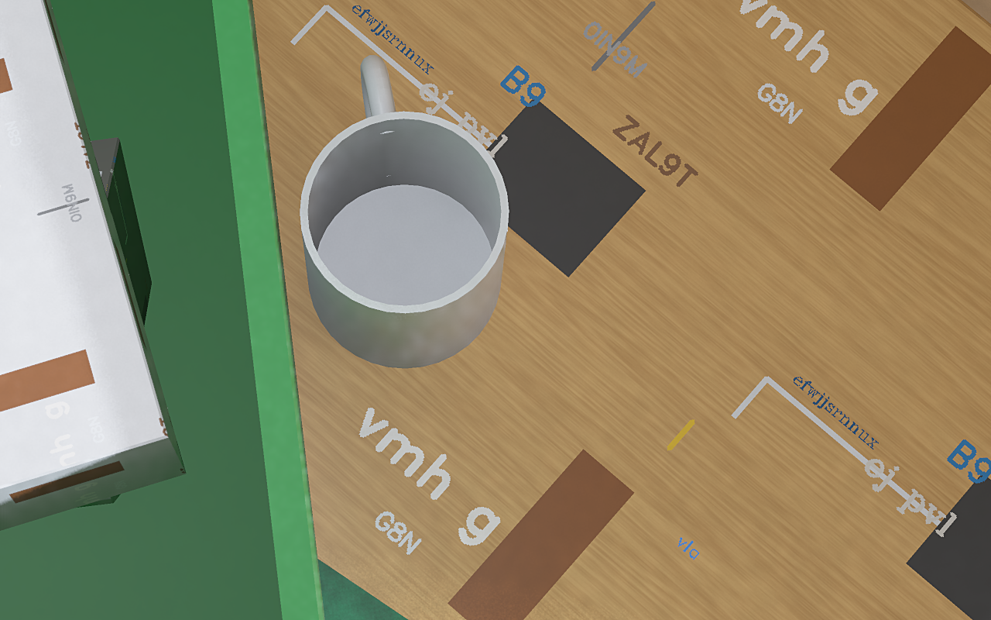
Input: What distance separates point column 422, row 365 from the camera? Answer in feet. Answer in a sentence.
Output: Judging by eye, point column 422, row 365 is 4.3 feet from the camera.
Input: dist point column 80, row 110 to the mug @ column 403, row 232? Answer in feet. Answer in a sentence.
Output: The 3D distance between point column 80, row 110 and the mug @ column 403, row 232 comes to 0.6 feet.
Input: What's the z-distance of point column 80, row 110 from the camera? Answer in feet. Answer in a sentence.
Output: Judging by eye, point column 80, row 110 is 3.9 feet from the camera.
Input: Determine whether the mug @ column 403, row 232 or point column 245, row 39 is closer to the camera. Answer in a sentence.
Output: The nearer to the camera, of the mug @ column 403, row 232 and point column 245, row 39, is point column 245, row 39.
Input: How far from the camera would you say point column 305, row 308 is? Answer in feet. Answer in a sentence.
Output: Seen from the camera, point column 305, row 308 lies at a depth of 4.3 feet.
